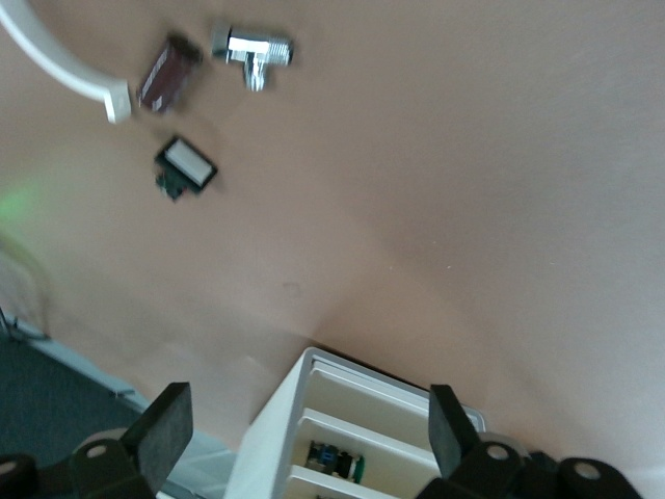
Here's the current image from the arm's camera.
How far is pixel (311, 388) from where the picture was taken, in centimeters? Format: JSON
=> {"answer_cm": 55.2}
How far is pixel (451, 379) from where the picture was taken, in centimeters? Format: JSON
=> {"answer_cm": 54.6}
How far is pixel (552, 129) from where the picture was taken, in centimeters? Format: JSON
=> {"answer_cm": 30.2}
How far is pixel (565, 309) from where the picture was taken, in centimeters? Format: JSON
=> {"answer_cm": 42.0}
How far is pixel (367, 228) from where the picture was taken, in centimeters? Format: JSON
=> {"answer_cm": 40.0}
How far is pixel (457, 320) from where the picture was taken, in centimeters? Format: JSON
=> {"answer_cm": 46.5}
